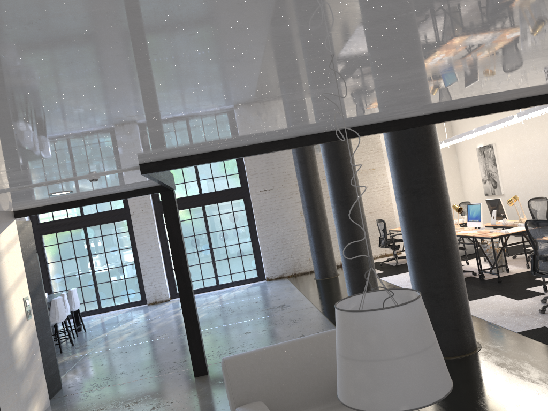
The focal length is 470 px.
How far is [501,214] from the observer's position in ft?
27.7

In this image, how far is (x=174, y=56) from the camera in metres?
1.53

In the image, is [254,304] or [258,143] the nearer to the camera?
[258,143]

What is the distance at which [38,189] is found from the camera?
13.3ft

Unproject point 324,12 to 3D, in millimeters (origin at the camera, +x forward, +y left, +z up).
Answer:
(1389, -146, 588)

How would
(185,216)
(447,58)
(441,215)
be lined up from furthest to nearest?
(185,216) → (441,215) → (447,58)

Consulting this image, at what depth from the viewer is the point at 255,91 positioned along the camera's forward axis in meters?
2.14

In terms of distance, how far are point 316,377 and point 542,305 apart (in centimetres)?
389

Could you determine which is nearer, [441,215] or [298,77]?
[298,77]

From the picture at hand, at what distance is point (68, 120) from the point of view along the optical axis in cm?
205

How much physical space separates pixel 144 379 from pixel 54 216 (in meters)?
7.54

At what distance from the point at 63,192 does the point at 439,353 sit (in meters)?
3.92

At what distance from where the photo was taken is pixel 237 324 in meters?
7.88

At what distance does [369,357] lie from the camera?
1.65 metres

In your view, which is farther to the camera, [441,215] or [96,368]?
[96,368]

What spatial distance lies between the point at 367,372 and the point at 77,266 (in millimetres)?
11600

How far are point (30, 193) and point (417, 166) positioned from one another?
11.9 feet

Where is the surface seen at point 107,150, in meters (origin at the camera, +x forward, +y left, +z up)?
(2.87, 1.01, 0.38)

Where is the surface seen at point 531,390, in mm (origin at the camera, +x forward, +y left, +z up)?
(3679, -1993, -1381)

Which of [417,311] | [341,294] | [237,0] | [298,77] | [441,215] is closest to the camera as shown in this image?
[237,0]

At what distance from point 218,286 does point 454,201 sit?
663 cm

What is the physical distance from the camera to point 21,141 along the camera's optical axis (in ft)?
7.41

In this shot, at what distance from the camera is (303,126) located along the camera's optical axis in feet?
11.0
